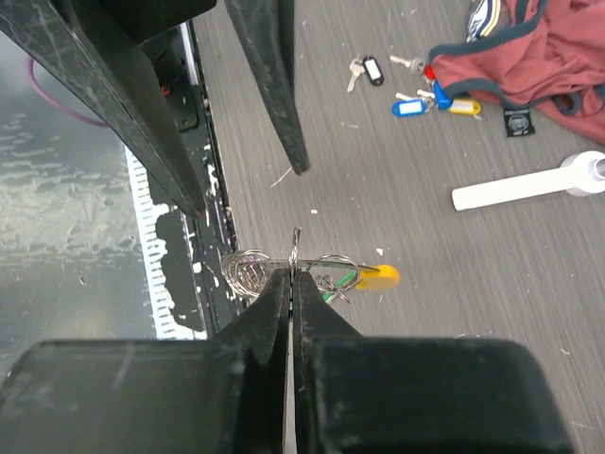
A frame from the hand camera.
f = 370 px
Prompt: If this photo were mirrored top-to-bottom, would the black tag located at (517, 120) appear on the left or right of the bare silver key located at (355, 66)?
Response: right

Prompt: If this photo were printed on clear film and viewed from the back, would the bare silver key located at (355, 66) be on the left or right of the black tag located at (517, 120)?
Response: right

